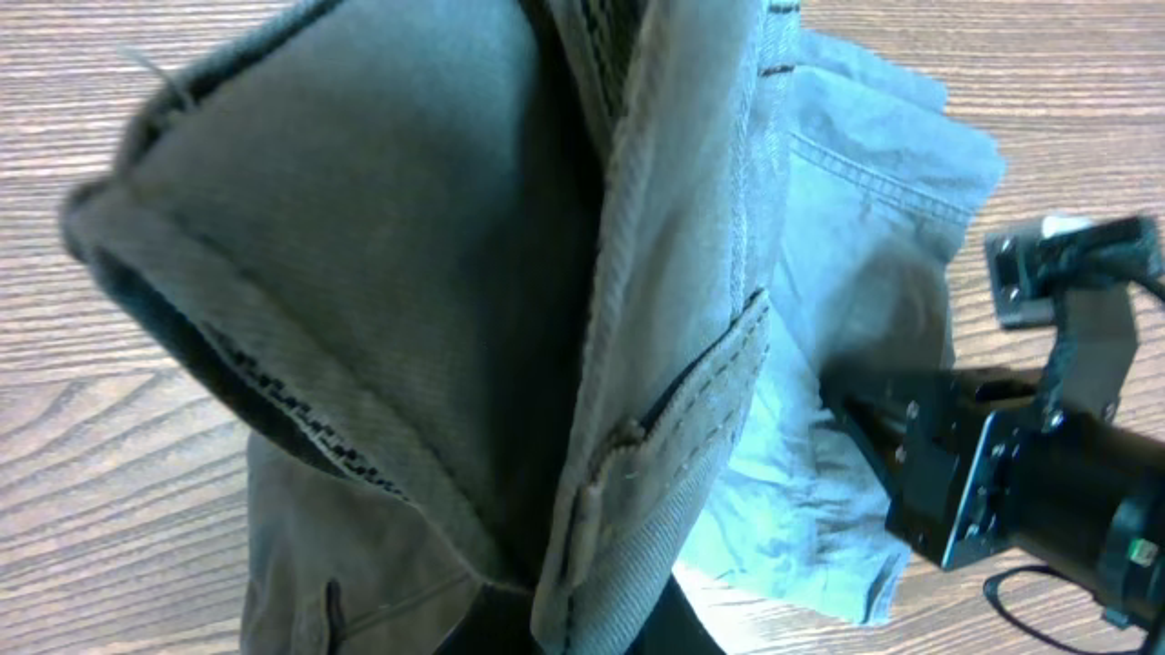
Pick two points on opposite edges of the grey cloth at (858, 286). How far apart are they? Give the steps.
Real size ≈ 29.6 cm
Endpoints: (786, 598), (909, 72)
Apparent size = √((909 − 786)² + (598 − 72)²) = 540 px
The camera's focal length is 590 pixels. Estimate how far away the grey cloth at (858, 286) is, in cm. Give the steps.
Depth = focal length × real size ÷ apparent size = 590 × 29.6 ÷ 540 = 32.3 cm
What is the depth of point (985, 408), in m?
0.206
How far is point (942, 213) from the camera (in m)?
0.331
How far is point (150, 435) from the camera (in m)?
0.263
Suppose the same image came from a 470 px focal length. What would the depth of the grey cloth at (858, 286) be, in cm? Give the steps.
Depth = focal length × real size ÷ apparent size = 470 × 29.6 ÷ 540 = 25.8 cm
